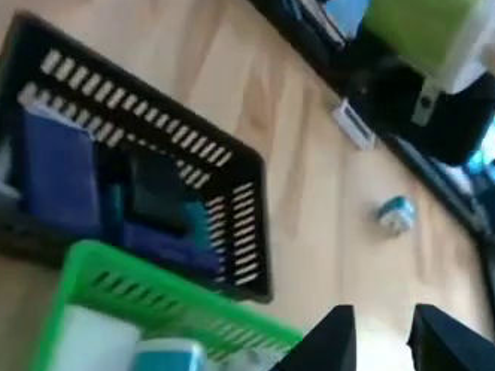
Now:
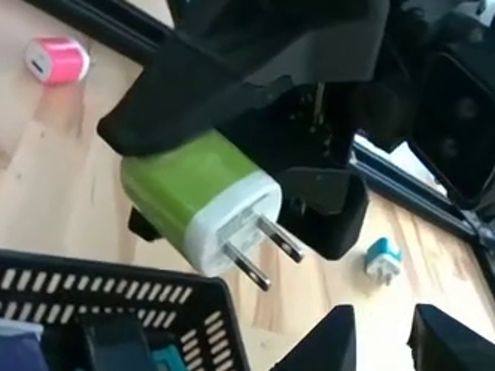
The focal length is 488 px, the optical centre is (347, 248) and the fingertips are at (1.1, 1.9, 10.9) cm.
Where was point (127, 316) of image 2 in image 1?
[167, 160]
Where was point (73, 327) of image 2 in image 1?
[118, 152]
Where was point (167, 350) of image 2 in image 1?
[194, 204]
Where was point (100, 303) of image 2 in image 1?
[148, 137]
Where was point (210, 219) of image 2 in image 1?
out of view
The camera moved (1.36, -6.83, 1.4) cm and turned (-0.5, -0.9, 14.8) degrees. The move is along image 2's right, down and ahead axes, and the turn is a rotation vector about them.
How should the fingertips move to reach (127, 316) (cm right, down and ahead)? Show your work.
In image 1: (167, 160)
Lens distortion: small
With the camera's turn undone = (167, 160) rotated by (0.5, 0.9, -14.8) degrees = (158, 204)
Shift in y = 204 - 316 = -112 px
Pixels from centre = 204 - 248 = -44 px
Depth = (focal length * move down - pixels from centre * move ahead) / shift = (488 * (-6.83) - (-44) * 1.4) / (-112) = (-3333.04 - (-61.6)) / (-112) = -3271.44 / (-112) = 29.2 cm
Right of the camera = (x - centre x) * depth / focal length = (127 - 347) * 29.2 / 488 = -13.2 cm
Down from the camera = (y - centre y) * depth / focal length = (316 - 248) * 29.2 / 488 = 4.1 cm
From the fingertips = (right, down, depth) - fingertips = (-13.2, 4.1, 29.2) - (1.1, 1.9, 10.9) = (-14.3, 2.2, 18.3) cm
Between the fingers? no
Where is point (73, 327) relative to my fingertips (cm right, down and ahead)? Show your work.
In image 1: (118, 152)
Lens distortion: small
With the camera's turn undone = (118, 152) rotated by (0.5, 0.9, -14.8) degrees = (110, 209)
Shift in y = 209 - 327 = -118 px
Pixels from centre = 209 - 248 = -39 px
Depth = (focal length * move down - pixels from centre * move ahead) / shift = (488 * (-6.83) - (-39) * 1.4) / (-118) = (-3333.04 - (-54.6)) / (-118) = -3278.44 / (-118) = 27.8 cm
Right of the camera ~ -15.8 cm
Down from the camera ~ 4.5 cm
From the fingertips = (right, down, depth) - fingertips = (-15.8, 4.5, 27.8) - (1.1, 1.9, 10.9) = (-16.9, 2.6, 16.9) cm
Between the fingers? no
